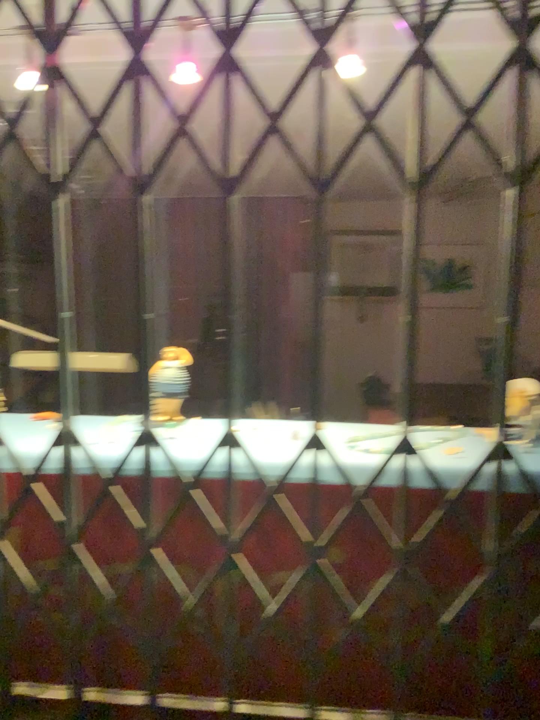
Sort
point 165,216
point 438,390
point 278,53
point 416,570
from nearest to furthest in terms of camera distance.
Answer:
point 416,570 < point 278,53 < point 438,390 < point 165,216

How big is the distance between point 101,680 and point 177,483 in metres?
0.45

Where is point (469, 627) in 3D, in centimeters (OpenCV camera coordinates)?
(36, 50, 109)

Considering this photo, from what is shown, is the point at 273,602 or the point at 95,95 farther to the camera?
the point at 95,95

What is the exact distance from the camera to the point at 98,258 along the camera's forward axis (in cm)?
427

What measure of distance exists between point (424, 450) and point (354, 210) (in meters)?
3.70

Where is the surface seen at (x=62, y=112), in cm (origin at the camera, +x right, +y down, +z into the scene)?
(-76, -88, 219)

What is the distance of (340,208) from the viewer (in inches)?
182

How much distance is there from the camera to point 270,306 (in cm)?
433

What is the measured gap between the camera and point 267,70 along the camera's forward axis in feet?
5.72

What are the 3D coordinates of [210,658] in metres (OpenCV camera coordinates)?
(-0.11, 0.60, 1.18)

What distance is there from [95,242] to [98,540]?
343cm

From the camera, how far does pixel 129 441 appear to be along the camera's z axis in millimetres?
1208

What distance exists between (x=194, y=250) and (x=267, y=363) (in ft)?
3.18

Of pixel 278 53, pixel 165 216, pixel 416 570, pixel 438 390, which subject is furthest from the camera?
pixel 165 216

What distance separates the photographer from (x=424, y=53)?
5.10 ft

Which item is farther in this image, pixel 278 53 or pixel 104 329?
pixel 104 329

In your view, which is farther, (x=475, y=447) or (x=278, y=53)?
(x=278, y=53)

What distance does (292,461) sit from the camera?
3.72 feet

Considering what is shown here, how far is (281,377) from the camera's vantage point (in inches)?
177

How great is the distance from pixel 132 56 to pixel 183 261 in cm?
322

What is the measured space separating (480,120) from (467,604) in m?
1.98

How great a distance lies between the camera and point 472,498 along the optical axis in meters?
1.09
